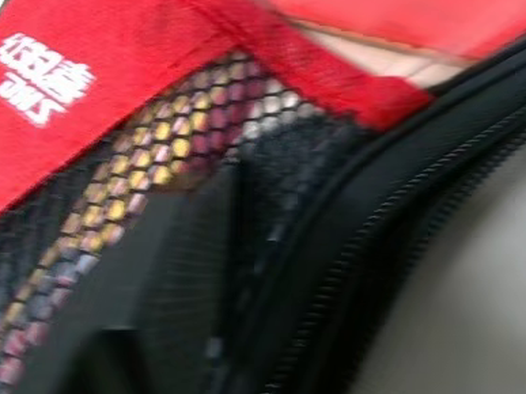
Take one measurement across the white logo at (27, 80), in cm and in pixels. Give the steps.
True span ~ 1.5 cm
Opposite edges: (8, 104), (52, 50)
Apparent span = sqrt((52 - 8)**2 + (104 - 50)**2) = 70 px
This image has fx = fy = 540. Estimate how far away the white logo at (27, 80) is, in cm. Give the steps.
Distance from the camera = focal length * true span / apparent span = 540 * 1.5 / 70 = 11.6 cm
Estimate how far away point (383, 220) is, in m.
0.092
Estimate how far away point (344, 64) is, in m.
0.102
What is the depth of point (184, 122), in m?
0.103
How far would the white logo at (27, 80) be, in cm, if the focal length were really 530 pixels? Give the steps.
Distance from the camera = focal length * true span / apparent span = 530 * 1.5 / 70 = 11.4 cm
